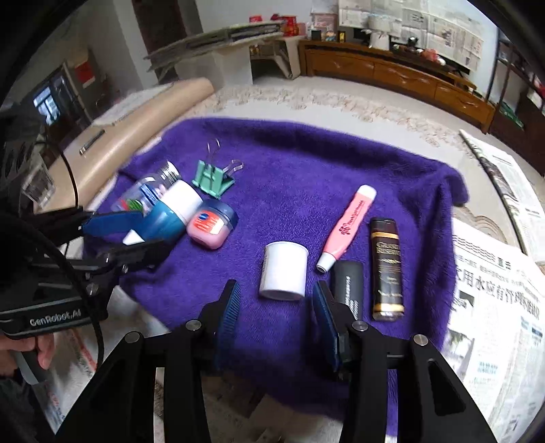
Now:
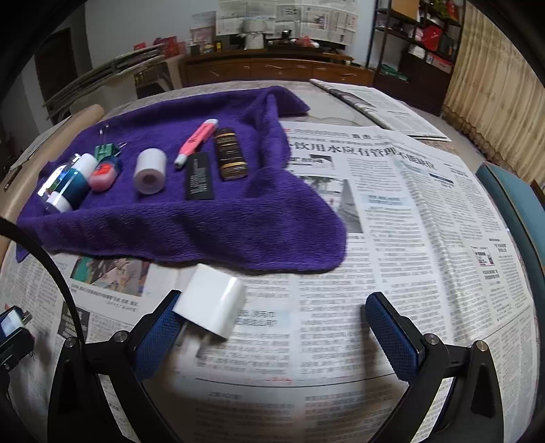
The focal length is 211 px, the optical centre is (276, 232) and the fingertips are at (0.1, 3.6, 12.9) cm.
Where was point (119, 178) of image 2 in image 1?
[231, 236]
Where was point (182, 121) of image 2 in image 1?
[323, 162]
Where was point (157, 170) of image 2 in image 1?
[297, 292]
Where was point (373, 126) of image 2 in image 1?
[515, 247]
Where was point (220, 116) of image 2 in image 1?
[375, 177]
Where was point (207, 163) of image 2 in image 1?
[361, 285]
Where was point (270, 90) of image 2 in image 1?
[446, 175]
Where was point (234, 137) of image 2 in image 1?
[397, 246]
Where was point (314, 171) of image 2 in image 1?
[455, 322]
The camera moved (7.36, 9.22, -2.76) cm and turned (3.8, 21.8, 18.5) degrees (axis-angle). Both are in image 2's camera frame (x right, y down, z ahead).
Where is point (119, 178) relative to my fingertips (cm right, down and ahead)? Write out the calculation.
Match in image 1: (231, 236)
Lens distortion: too large to triangulate
Depth ≈ 16.9 cm
Right of the camera ≈ -16.3 cm
Down from the camera ≈ -5.7 cm
Offset = (right, down, depth) − fingertips = (-16.3, -5.7, 16.9) − (0.1, 3.6, 12.9) = (-16.4, -9.3, 4.0) cm
Between the fingers? no
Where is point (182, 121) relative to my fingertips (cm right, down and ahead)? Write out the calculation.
Match in image 1: (323, 162)
Lens distortion: too large to triangulate
Depth ≈ 23.4 cm
Right of the camera ≈ -12.5 cm
Down from the camera ≈ -14.9 cm
Offset = (right, down, depth) − fingertips = (-12.5, -14.9, 23.4) − (0.1, 3.6, 12.9) = (-12.6, -18.5, 10.5) cm
Between the fingers? no
